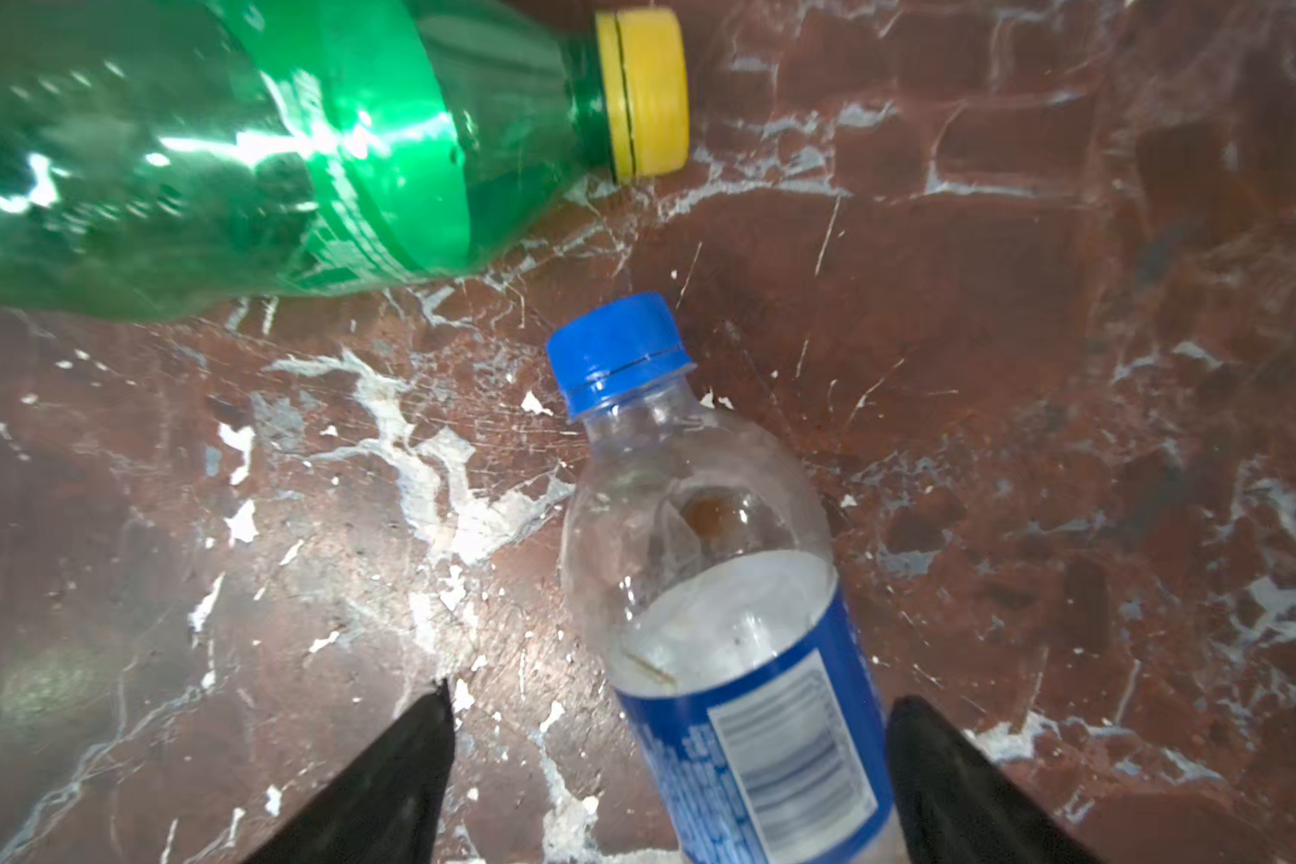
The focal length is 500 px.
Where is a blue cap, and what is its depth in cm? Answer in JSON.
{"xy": [615, 350], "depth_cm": 10.3}
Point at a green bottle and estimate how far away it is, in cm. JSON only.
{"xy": [222, 139], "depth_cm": 9.0}
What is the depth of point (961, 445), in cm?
15.1
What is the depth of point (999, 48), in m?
0.144
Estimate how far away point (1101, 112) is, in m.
0.145
